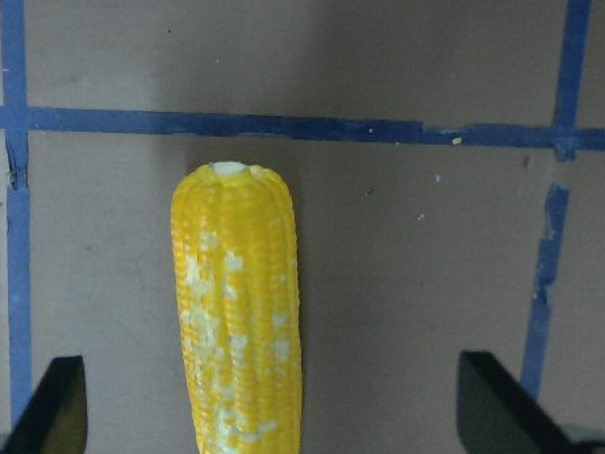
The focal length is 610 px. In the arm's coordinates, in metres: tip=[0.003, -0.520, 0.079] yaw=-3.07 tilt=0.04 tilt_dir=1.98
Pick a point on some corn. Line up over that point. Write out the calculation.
Corn: pixel (234, 242)
Where the gripper would land: (251, 278)
Offset right in the image: about -0.006 m
Offset up in the image: about 0.013 m
Image right, in the arm's axes = (cos(yaw), sin(yaw)) = (cos(-3.07), sin(-3.07)) = (-0.997, -0.072)
Image up, in the arm's axes = (-sin(yaw), cos(yaw)) = (0.072, -0.997)
Move = offset right * image right + offset up * image up = -0.006 * (-0.997, -0.072) + 0.013 * (0.072, -0.997) = (0.007, -0.013) m
Goal = tip + move = (0.003, -0.520) + (0.007, -0.013) = (0.010, -0.533) m
Distance to move = sqrt(0.007^2 + (-0.013)^2) = 0.015 m
Lined up already (within 0.02 m)? 0.015 < 0.02, so yes
